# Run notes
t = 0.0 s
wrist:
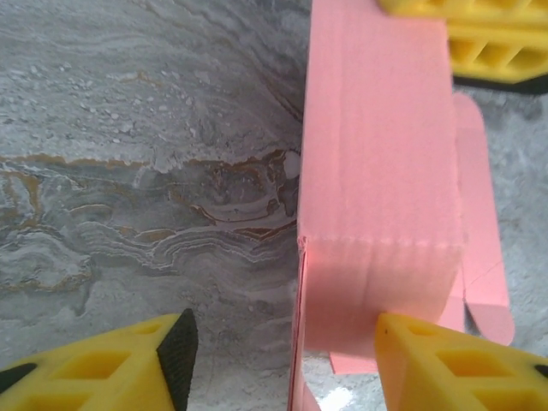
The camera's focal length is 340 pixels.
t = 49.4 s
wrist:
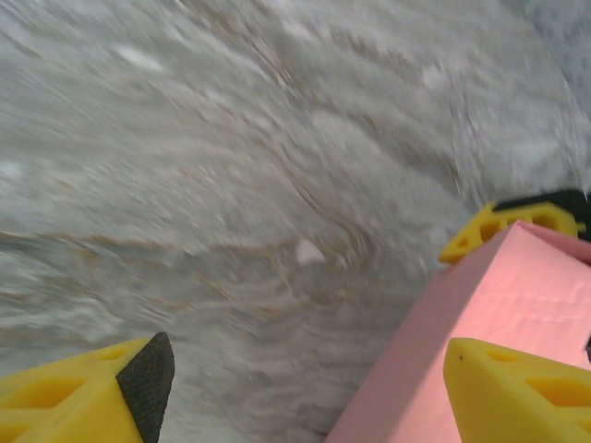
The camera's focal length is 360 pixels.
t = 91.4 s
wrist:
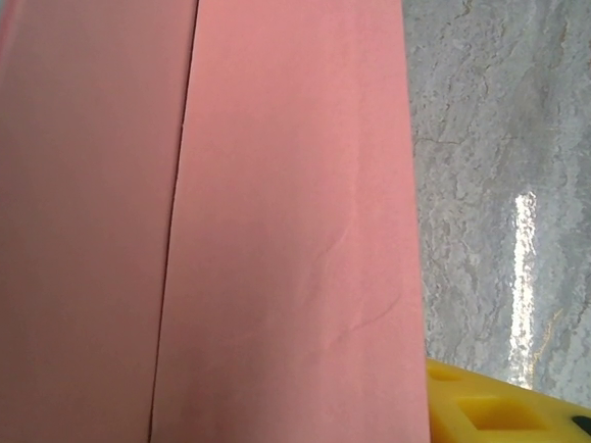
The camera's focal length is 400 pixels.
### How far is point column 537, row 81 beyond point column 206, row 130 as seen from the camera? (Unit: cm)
About 11.9cm.

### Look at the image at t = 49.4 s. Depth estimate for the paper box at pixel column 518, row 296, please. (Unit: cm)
About 13.6cm.

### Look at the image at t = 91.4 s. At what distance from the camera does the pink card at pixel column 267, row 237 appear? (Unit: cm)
About 6.1cm.

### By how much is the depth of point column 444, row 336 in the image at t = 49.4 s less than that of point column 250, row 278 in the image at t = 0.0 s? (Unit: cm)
3.4cm.

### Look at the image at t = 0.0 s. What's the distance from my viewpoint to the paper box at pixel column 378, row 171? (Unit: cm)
About 8.4cm.

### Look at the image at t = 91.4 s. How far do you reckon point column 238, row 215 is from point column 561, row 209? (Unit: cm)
About 15.9cm.

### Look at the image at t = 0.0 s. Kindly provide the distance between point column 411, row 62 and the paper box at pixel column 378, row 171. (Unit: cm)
About 3.6cm.

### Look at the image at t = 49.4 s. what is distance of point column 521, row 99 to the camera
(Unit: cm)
About 50.0cm.

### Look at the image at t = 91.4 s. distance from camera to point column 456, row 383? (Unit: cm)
About 7.4cm.

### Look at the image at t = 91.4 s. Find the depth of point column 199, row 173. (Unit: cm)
About 6.5cm.

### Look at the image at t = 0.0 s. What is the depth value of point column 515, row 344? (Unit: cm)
About 25.2cm.

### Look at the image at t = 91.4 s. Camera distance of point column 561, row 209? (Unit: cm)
About 16.7cm.

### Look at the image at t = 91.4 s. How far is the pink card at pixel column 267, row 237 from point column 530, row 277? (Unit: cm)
About 14.0cm.

